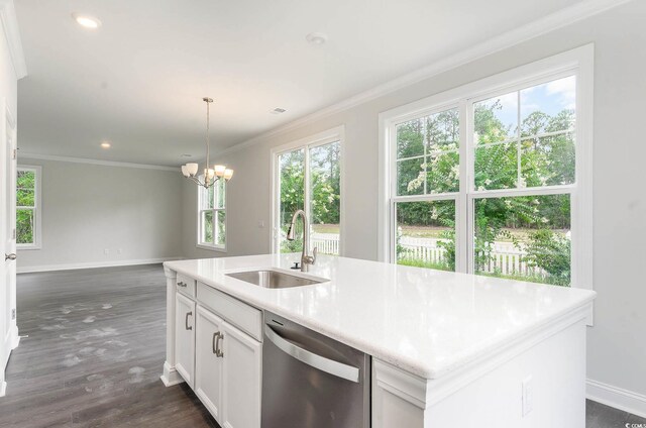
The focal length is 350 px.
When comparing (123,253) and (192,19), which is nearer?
(192,19)

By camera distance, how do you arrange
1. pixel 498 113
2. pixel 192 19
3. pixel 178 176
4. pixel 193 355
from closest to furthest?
pixel 193 355 < pixel 192 19 < pixel 498 113 < pixel 178 176

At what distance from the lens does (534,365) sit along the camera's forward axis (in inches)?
46.0

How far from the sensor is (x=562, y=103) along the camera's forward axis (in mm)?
2564

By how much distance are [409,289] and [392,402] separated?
0.74 meters

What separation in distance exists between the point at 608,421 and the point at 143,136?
6704mm

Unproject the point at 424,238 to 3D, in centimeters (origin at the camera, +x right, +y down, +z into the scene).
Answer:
(102, 25, 346)

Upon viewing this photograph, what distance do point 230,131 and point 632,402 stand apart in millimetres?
5593

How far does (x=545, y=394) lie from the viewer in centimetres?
123

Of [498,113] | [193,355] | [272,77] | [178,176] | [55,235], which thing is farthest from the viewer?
[178,176]

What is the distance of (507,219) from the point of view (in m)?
2.86

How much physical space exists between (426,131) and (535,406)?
2.75 m

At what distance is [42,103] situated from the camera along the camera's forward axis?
14.0 ft

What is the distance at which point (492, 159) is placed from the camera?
297 cm

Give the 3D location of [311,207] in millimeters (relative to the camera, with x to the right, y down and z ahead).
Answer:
(-170, -96, 5055)

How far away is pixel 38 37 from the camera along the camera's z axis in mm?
2713

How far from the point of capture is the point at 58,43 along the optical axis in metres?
2.80

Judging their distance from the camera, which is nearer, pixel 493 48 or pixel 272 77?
pixel 493 48

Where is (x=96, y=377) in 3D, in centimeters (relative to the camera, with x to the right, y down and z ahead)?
(-168, 121, 256)

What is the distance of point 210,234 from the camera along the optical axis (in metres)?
8.04

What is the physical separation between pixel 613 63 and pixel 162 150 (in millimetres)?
7184

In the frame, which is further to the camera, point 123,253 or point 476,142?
point 123,253

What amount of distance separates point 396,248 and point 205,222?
19.1 feet
